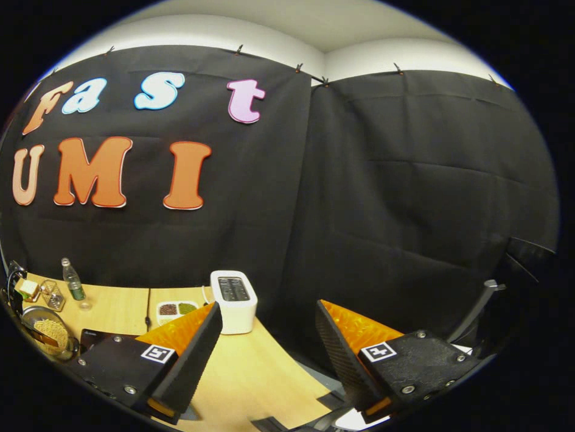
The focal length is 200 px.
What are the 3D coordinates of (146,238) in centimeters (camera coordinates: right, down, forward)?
(-54.3, 9.9, 60.9)

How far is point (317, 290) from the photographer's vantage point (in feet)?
2.609

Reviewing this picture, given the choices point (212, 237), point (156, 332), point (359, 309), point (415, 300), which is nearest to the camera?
point (156, 332)

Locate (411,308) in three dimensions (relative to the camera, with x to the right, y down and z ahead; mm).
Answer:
(440, 354, 500)

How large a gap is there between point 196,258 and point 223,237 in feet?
0.544

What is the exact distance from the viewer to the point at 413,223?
21.63 inches

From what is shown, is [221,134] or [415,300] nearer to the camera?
[415,300]

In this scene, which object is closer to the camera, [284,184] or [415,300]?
[415,300]

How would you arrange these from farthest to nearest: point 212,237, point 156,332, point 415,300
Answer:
point 212,237 > point 415,300 > point 156,332

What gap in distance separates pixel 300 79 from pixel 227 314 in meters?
1.153

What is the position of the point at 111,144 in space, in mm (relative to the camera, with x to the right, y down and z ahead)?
(-592, -288, 411)

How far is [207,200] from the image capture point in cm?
71.4

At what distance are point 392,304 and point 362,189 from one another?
0.493 m

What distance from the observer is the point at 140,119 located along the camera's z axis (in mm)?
446

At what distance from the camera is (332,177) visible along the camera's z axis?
0.791 m

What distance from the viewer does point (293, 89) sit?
75.1 cm

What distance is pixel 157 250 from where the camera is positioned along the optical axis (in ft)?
2.135

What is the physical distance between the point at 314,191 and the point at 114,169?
0.818m

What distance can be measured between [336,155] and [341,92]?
1.262ft

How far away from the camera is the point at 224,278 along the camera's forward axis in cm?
57.9

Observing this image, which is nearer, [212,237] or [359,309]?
[359,309]

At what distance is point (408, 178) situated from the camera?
1.837ft

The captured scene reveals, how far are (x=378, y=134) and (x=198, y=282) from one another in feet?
3.534
